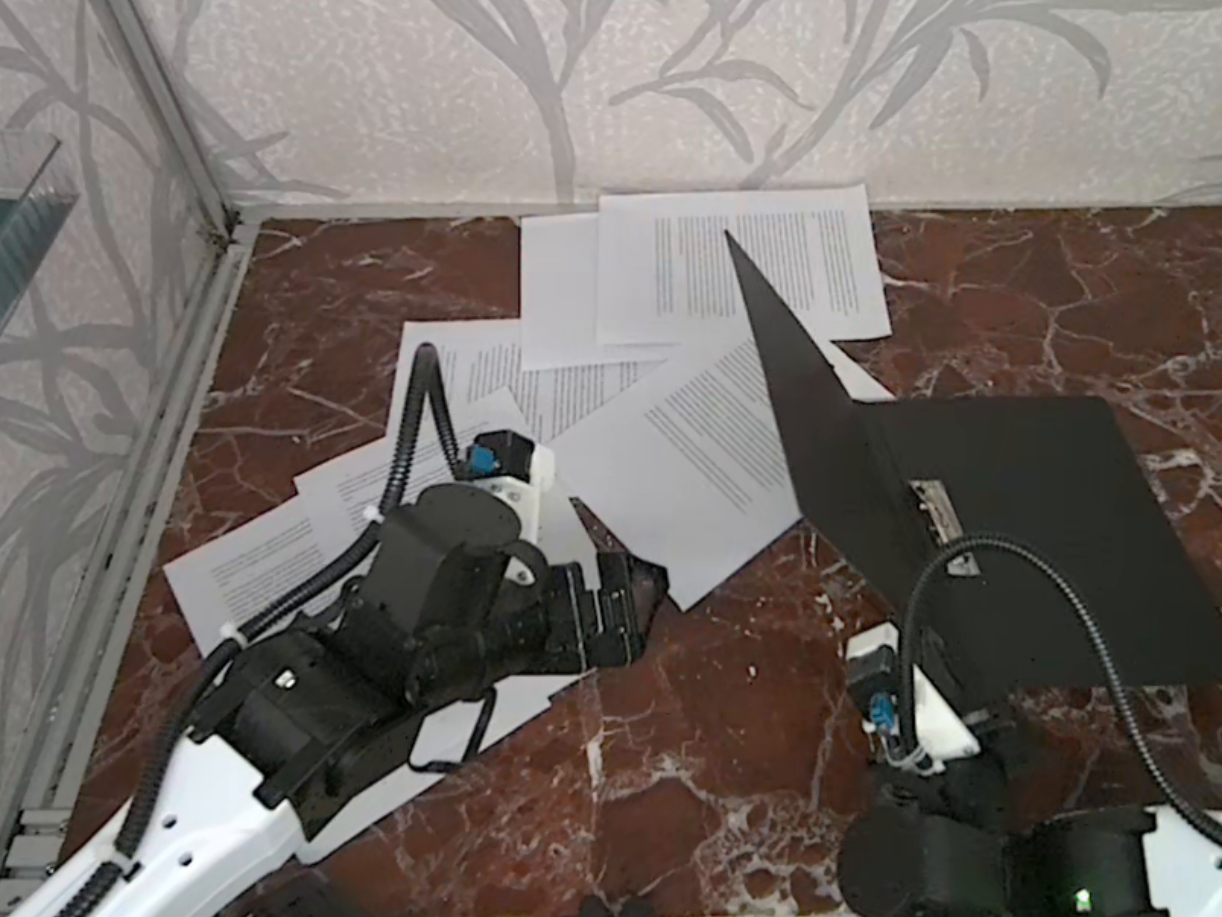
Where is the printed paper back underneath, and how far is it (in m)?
(560, 259), 1.189 m
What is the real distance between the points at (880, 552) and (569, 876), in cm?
35.9
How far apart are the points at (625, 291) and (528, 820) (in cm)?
52.1
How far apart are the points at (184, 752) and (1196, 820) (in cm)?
47.5
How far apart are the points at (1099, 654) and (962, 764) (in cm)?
14.6
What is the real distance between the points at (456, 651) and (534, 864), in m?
0.308
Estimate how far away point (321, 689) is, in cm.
53.0
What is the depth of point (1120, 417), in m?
1.076
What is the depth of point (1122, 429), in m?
1.061
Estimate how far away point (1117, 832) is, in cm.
57.6
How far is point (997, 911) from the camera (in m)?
0.575
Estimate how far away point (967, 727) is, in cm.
67.0
